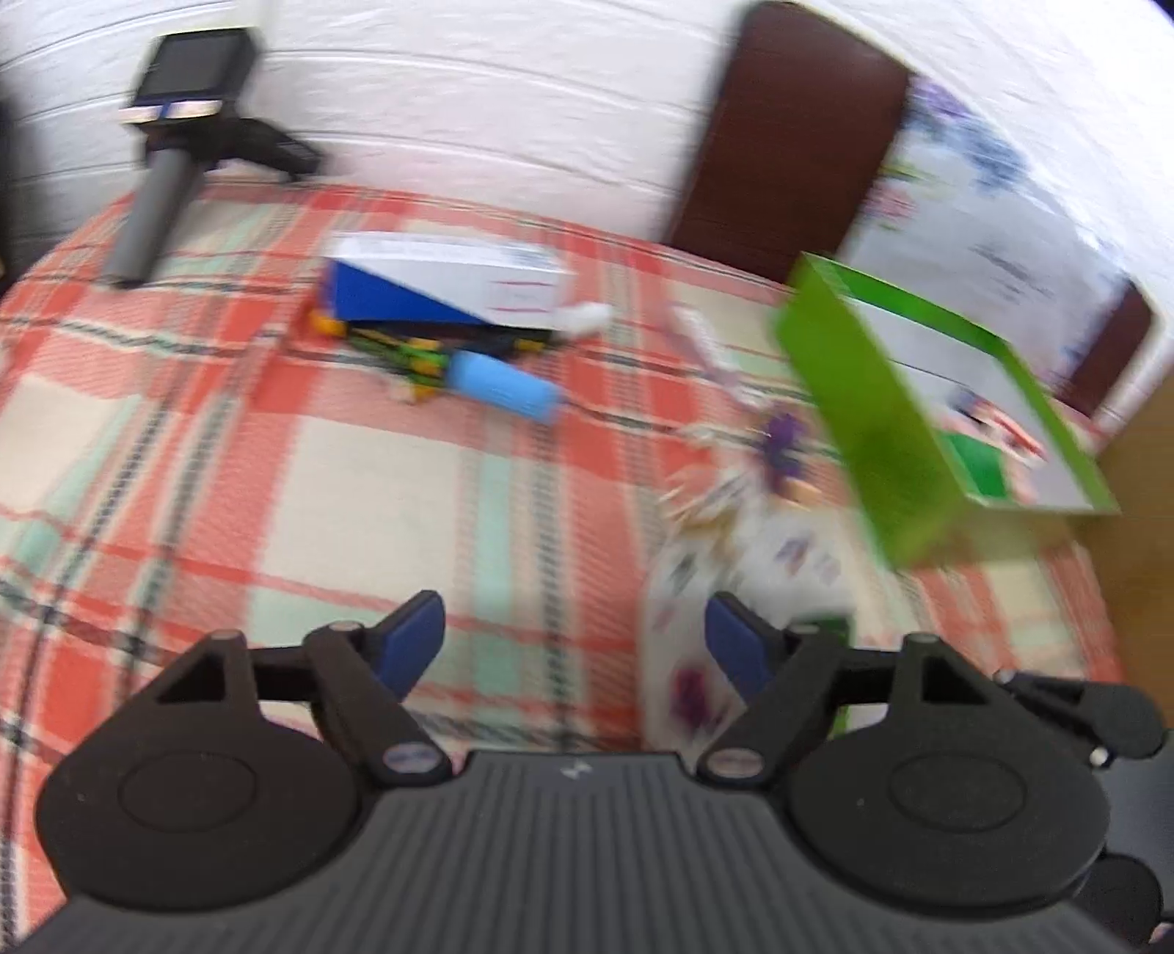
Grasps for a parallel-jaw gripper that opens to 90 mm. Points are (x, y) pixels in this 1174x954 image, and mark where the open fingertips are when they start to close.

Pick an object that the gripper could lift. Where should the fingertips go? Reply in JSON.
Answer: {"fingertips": [[677, 350], [728, 350]]}

